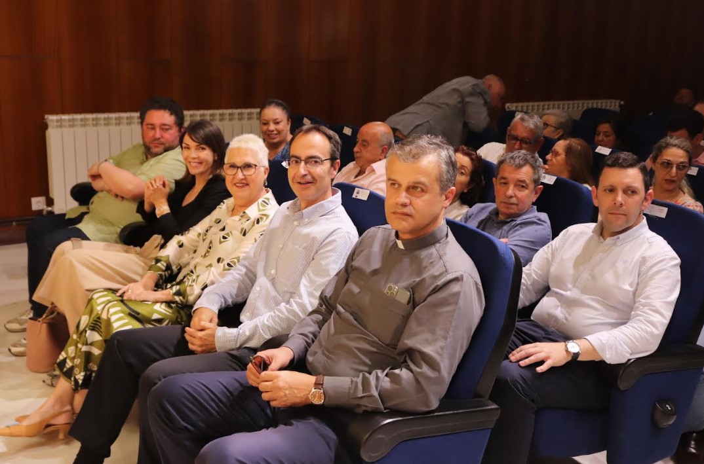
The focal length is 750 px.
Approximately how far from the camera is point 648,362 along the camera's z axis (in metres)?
2.20

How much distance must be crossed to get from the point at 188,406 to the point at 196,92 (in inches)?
162

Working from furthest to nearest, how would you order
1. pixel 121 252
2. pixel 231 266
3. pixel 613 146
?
pixel 613 146
pixel 121 252
pixel 231 266

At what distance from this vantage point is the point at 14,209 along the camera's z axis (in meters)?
5.28

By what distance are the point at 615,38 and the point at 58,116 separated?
6116 millimetres

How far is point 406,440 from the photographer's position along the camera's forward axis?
1.80 meters

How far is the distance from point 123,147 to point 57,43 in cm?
83

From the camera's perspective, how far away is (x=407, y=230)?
2021 millimetres

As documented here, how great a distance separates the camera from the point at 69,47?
17.1ft

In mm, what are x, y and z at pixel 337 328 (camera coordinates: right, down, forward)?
(-39, 268, 2098)

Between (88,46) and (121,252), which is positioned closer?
(121,252)

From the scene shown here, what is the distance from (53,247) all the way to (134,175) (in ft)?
1.71

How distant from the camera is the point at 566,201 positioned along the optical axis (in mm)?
2998

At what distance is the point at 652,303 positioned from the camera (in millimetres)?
2244

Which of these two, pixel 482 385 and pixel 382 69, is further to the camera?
pixel 382 69

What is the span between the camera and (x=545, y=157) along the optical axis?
426 cm

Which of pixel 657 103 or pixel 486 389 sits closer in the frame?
pixel 486 389

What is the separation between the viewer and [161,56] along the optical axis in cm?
559

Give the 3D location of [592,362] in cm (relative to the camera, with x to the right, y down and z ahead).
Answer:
(73, 40, 229)

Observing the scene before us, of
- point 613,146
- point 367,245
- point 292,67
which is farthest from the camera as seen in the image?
point 292,67

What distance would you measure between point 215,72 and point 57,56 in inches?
46.7

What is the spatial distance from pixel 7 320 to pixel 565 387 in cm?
293

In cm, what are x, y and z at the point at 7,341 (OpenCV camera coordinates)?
(-168, 54, 367)
